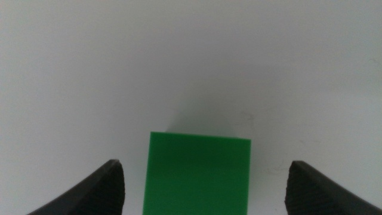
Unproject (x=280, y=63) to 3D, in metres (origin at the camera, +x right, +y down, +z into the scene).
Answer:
(0.058, -0.029, 0.178)

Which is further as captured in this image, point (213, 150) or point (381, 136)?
point (381, 136)

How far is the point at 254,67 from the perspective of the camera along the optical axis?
17.8 cm

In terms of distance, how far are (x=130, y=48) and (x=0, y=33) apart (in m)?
0.09

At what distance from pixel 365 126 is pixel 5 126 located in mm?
234

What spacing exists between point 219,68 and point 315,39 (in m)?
0.07

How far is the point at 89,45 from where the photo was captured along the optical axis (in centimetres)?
18.1

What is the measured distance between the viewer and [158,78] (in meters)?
0.18

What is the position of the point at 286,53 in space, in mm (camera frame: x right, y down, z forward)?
(63, -35, 178)

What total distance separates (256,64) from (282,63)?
17mm

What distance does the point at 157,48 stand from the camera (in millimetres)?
180

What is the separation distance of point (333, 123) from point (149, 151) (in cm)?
11.9

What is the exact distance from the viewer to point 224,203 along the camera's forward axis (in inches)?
5.60

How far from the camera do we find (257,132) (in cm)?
17.5

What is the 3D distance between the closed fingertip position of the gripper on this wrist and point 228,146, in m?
0.03

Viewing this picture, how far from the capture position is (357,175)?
6.73 inches

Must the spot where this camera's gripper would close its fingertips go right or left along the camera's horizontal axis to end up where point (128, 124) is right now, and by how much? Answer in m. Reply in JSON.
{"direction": "left", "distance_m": 0.047}

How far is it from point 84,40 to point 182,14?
0.222ft

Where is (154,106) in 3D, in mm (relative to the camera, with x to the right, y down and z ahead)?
(-24, -1, 177)

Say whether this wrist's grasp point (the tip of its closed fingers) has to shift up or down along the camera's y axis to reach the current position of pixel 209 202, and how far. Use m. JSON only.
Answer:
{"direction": "down", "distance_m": 0.018}

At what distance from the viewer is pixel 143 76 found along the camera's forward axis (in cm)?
17.9

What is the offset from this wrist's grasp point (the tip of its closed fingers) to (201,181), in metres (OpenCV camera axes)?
(-0.002, 0.007, 0.023)

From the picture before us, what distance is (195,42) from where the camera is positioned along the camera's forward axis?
179 mm

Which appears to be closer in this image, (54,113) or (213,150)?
(213,150)
